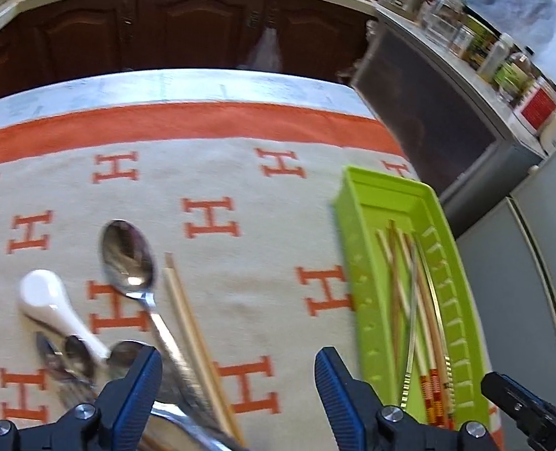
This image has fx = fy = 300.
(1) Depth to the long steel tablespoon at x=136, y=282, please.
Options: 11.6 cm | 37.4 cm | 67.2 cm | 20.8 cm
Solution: 20.8 cm
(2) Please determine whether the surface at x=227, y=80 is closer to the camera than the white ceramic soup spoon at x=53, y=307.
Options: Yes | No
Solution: No
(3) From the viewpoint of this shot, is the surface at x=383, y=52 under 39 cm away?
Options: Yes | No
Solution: No
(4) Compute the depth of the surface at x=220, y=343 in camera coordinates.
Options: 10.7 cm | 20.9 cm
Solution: 20.9 cm
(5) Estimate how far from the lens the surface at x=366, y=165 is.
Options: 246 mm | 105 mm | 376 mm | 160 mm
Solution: 376 mm
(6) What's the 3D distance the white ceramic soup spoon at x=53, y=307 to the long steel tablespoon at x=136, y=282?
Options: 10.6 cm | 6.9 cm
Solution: 6.9 cm
